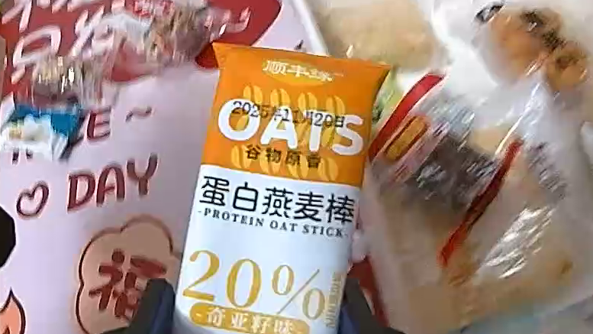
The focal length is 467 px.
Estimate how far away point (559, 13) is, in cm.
27.4
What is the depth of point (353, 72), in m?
0.124
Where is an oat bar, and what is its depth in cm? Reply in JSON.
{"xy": [273, 247], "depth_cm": 11.1}
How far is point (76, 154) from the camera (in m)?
0.336
